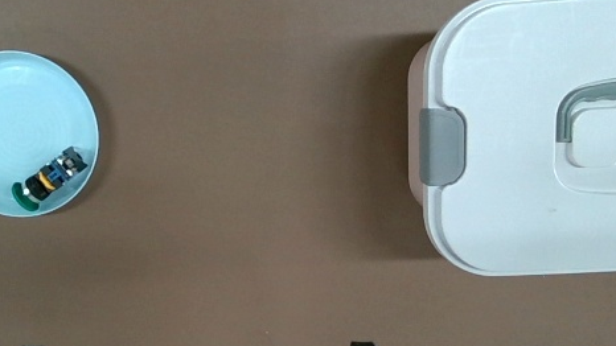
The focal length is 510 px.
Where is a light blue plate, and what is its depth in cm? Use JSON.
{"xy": [11, 108], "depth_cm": 57.5}
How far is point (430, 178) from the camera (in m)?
0.42
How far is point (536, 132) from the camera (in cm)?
41.5
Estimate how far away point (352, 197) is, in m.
0.58
